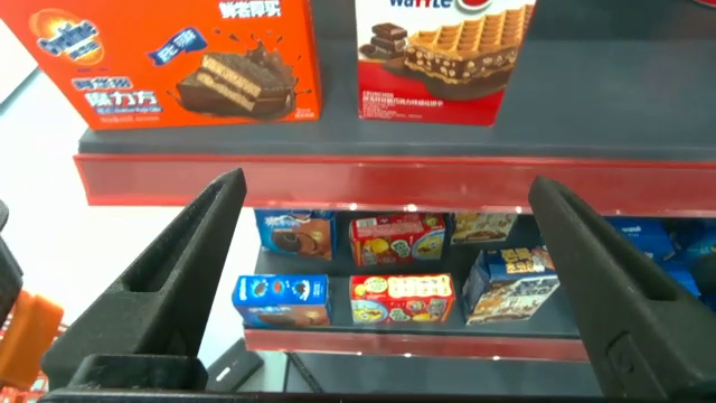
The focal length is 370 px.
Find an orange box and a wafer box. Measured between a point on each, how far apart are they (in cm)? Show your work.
Orange box: pixel (184, 62), depth ≈ 22.4 cm
Wafer box: pixel (435, 62), depth ≈ 22.3 cm
Gap across the image ≈ 15.4 cm
Depth gap = 22.4 - 22.3 = 0.1 cm
Straight-line distance = √(gap across the image² + depth gap²) = √(15.4² + 0.1²) = 15.4 cm
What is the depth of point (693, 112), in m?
0.270
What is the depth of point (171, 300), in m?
0.079
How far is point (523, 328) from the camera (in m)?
0.567
